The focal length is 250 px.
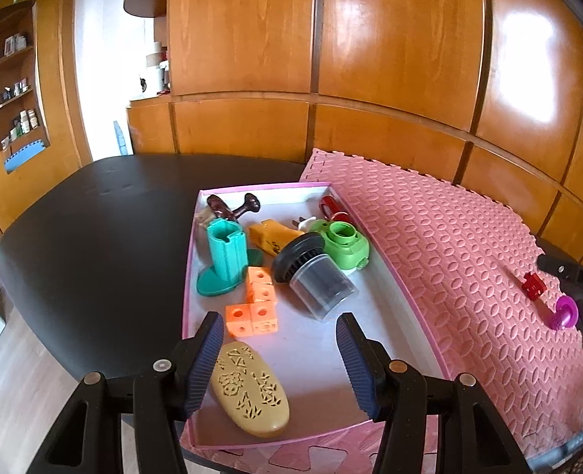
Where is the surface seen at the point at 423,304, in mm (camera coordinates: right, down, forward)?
(144, 70, 236)

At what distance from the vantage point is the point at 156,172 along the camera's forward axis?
53.3 cm

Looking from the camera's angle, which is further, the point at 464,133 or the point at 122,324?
the point at 464,133

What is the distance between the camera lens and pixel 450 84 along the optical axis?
1.265 ft

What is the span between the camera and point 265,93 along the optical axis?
514 millimetres

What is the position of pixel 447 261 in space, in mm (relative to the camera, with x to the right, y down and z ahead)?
(216, 31, 295)

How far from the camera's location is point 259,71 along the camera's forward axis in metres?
0.478

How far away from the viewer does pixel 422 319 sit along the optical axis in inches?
7.21

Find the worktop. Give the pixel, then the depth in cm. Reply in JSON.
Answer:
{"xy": [90, 228], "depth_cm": 35.3}

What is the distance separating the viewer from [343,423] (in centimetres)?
13.9

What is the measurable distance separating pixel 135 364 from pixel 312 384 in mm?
167

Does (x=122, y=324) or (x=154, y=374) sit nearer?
(x=154, y=374)

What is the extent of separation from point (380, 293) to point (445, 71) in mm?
499

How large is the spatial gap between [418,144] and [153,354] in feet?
2.022

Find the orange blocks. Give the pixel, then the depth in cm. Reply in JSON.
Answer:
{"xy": [255, 303], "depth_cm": 19.5}

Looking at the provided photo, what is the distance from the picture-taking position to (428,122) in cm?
45.9

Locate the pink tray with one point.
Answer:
(423, 317)

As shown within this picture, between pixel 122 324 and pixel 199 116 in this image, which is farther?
pixel 199 116

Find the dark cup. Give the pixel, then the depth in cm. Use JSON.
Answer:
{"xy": [313, 276], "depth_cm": 19.9}

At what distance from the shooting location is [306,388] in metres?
0.160
